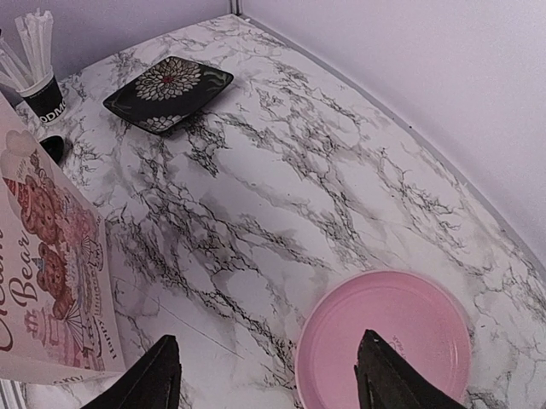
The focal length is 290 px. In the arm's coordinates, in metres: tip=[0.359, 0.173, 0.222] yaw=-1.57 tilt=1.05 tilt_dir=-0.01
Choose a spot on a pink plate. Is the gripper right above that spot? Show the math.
Pink plate: pixel (415, 315)
Going straight down, the gripper lands at: (264, 370)
Offset right in the picture ≈ 0.172 m
Offset up in the picture ≈ 0.045 m
Picture right, in the arm's axes = (cos(yaw), sin(yaw)) = (cos(-1.57), sin(-1.57)) = (0.001, -1.000)
Picture up, in the arm's axes = (-sin(yaw), cos(yaw)) = (1.000, 0.001)
Move = offset right · picture right + offset up · picture up = 0.172 · (0.001, -1.000) + 0.045 · (1.000, 0.001) = (0.045, -0.172) m
New position = tip + move = (0.359, 0.173) + (0.045, -0.172) = (0.404, 0.001) m
Length of the move = √(0.045² + (-0.172)²) = 0.178 m
Lined up (within 0.02 m)? 0.178 ≥ 0.02, so no
